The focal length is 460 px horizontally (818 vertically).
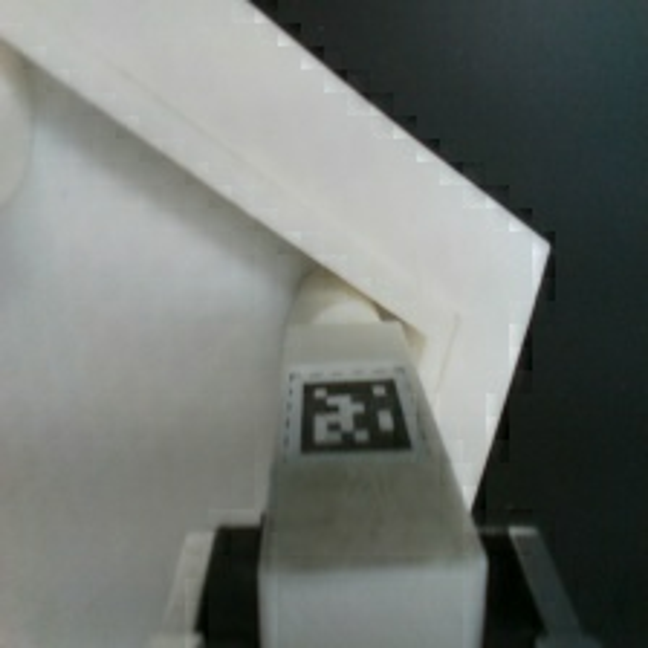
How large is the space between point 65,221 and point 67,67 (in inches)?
1.65

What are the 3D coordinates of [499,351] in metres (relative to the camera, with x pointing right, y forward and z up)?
(0.049, 0.133, -0.005)

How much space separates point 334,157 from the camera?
118mm

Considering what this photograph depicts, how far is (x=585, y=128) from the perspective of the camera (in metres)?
0.154

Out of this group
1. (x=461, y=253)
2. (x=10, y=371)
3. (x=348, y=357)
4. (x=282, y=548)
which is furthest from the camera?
(x=10, y=371)

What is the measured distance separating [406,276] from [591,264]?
0.081 metres

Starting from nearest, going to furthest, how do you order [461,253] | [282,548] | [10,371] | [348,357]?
[282,548] → [348,357] → [461,253] → [10,371]

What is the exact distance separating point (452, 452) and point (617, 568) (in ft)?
0.335

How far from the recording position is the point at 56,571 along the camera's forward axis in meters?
0.162

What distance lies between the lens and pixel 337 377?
0.302 ft

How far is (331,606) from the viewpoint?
0.062 metres

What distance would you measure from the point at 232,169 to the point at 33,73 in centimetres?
6.7

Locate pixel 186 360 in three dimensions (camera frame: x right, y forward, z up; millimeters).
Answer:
(-48, 153, -8)

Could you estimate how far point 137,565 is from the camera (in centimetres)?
16.5

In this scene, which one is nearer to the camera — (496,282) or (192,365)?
(496,282)

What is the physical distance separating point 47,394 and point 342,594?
0.130 meters

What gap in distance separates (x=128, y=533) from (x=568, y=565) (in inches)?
6.68

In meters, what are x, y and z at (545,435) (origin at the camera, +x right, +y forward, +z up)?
(0.082, 0.173, -0.025)

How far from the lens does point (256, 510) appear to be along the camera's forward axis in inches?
6.52

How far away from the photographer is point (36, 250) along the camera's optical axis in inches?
5.60

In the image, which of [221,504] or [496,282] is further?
[221,504]

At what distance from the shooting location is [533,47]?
147 millimetres

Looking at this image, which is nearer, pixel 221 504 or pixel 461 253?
pixel 461 253
